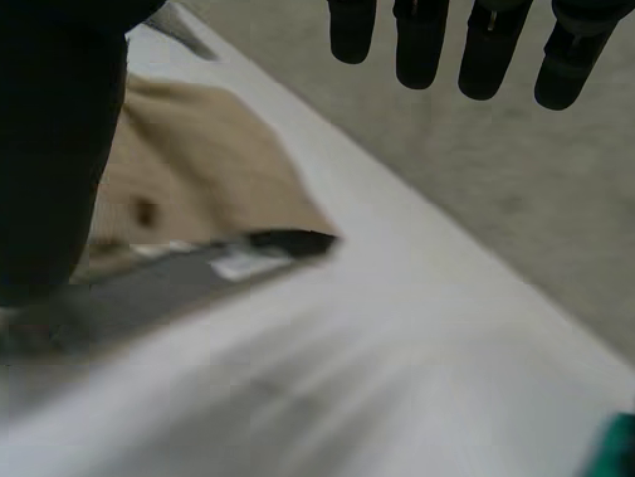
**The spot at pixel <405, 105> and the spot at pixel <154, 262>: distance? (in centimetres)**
approx 53.8 centimetres

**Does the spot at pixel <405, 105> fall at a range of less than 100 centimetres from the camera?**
yes

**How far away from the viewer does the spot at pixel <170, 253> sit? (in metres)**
Estimated at 0.321 metres.

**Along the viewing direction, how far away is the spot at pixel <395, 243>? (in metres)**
Approximately 0.536 metres.

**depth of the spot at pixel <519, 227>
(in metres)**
The depth is 0.681 metres.

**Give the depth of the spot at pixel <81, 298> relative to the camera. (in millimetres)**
Its depth is about 259 millimetres.

